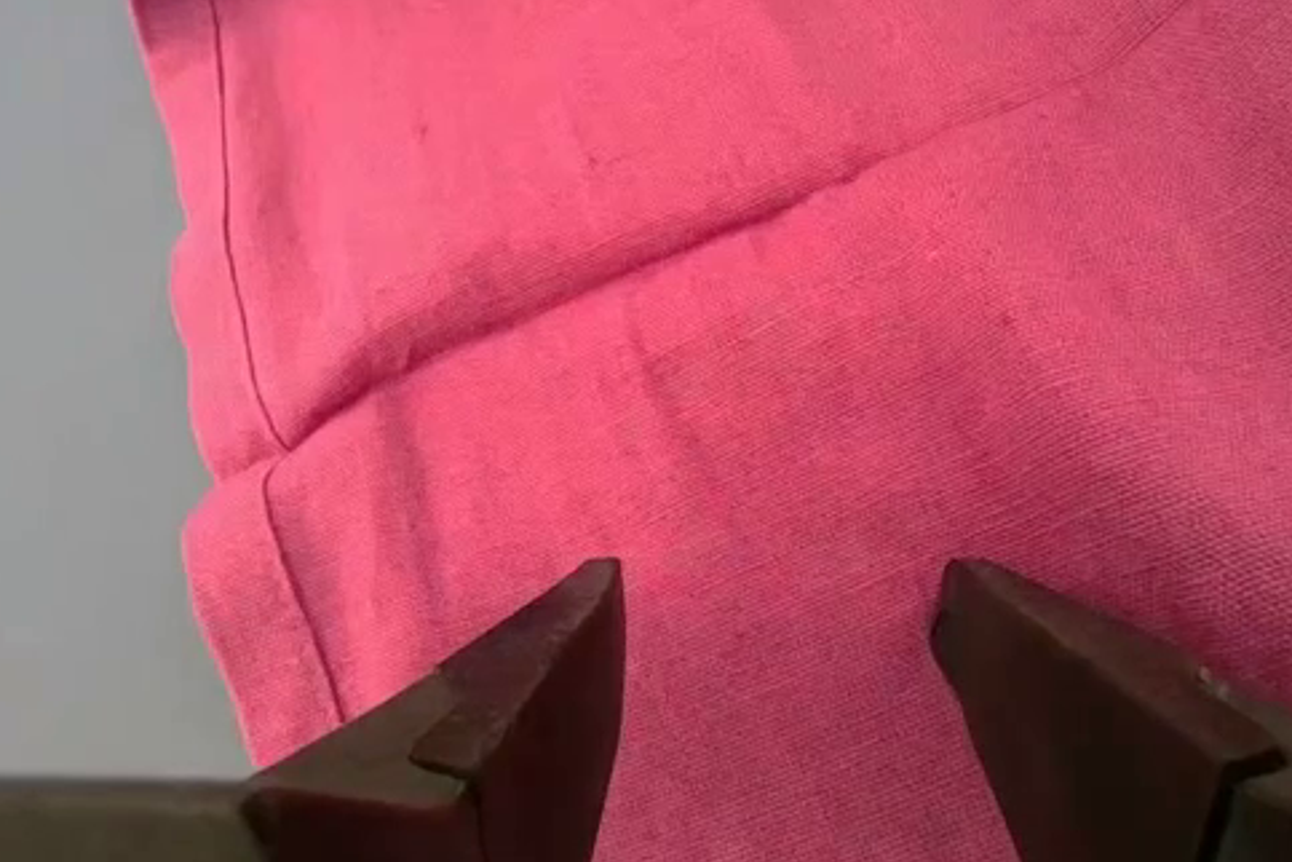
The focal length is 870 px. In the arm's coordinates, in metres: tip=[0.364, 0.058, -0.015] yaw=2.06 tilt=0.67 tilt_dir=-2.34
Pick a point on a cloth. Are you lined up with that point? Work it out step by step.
Cloth: at (771, 509)
Where the gripper would land, going straight down: (799, 620)
Error right in the image ~ -0.002 m
Error up in the image ~ 0.015 m
Image right, in the arm's axes = (cos(yaw), sin(yaw)) = (cos(2.06), sin(2.06)) = (-0.470, 0.883)
Image up, in the arm's axes = (-sin(yaw), cos(yaw)) = (-0.883, -0.470)
Move = error right * image right + error up * image up = -0.002 * (-0.470, 0.883) + 0.015 * (-0.883, -0.470) = (-0.012, -0.009) m
Target = tip + move = (0.364, 0.058) + (-0.012, -0.009) = (0.352, 0.049) m
Distance to move = sqrt((-0.012)**2 + (-0.009)**2) = 0.015 m
Lined up (within 0.02 m)? 0.015 < 0.02, so yes
